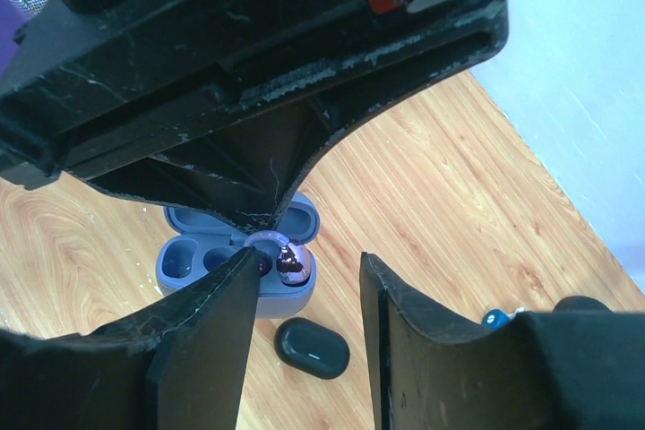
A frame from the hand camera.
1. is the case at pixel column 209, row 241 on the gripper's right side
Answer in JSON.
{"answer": false}
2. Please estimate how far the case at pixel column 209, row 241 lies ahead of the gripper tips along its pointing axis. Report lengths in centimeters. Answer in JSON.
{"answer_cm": 0.8}
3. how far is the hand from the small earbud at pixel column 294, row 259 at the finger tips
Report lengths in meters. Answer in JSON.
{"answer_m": 0.005}
